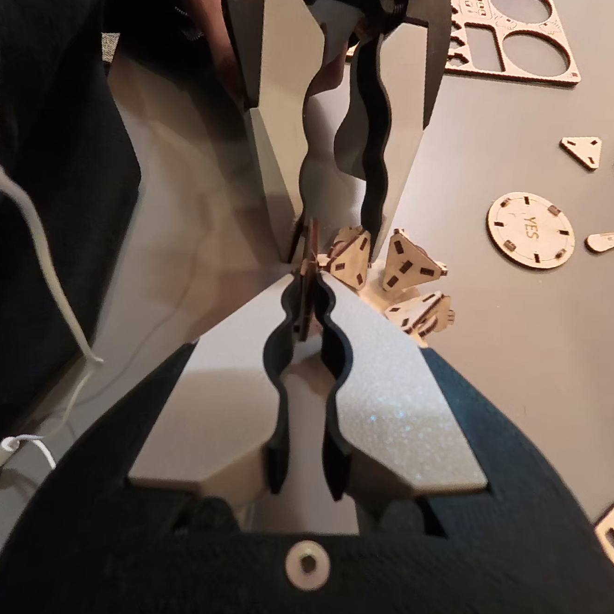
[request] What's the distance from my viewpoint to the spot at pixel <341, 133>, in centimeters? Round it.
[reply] 21 centimeters
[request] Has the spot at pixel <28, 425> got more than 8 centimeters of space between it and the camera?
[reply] yes
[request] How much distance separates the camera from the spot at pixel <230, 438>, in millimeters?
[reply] 71 millimeters
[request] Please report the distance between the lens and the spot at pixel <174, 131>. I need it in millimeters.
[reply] 228 millimeters
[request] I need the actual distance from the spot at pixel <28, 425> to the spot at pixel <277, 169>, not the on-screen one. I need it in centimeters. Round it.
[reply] 15 centimeters
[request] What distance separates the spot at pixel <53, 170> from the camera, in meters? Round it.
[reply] 0.17 meters
